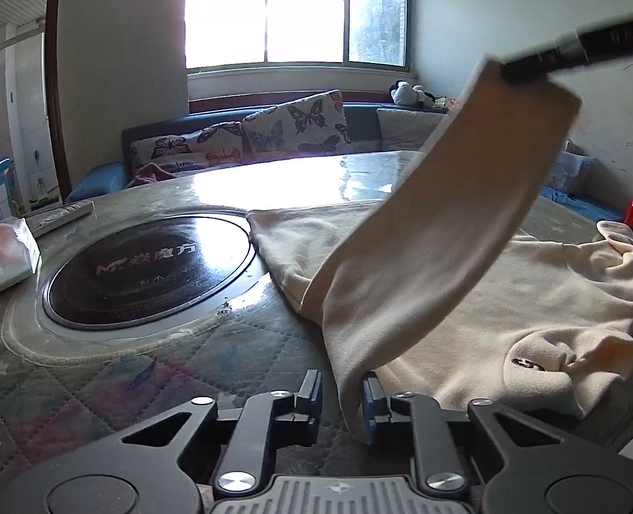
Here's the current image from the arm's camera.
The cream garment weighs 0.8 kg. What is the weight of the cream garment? 0.8 kg
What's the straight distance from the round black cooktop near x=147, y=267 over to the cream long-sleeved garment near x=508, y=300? 0.34 metres.
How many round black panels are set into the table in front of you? There is one.
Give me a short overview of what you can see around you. A cream garment is spread on a table, with part of it lifted up by a dark tool at the upper right, and gripper jaws are in the foreground. A round black panel is set into the table on the left. Behind the table, a blue sofa with patterned cushions sits below a bright window.
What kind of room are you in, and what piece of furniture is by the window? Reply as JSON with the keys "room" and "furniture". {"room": "living room", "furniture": "sofa"}
